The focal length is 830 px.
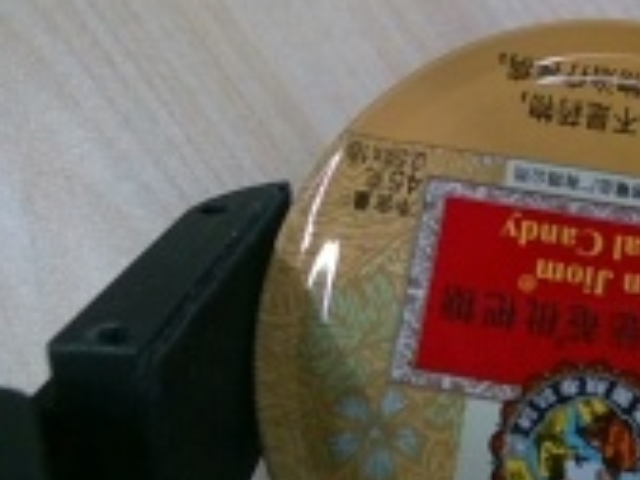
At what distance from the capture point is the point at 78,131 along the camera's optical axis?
13.4 cm

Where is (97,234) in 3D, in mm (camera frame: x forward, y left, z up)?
(130, 31, 1)

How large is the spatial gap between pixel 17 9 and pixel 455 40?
0.069m

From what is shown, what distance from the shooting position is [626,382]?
70mm

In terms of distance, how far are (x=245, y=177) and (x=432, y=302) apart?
5.7cm

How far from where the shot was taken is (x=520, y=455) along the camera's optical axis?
7.2 centimetres

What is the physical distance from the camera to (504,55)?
77 millimetres

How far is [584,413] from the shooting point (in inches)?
2.78

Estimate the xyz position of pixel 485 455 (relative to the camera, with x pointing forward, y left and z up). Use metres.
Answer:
(0.072, -0.014, -0.019)

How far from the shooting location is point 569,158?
7.4 centimetres

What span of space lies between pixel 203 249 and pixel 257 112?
1.98 inches

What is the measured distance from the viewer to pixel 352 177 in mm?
80

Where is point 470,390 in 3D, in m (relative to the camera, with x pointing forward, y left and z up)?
(0.074, -0.013, -0.013)

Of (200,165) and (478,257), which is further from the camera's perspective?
(200,165)

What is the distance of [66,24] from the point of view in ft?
0.454

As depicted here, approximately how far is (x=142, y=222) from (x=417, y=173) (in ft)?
0.200

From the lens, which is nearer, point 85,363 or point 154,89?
point 85,363

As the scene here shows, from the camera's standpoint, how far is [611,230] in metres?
0.072
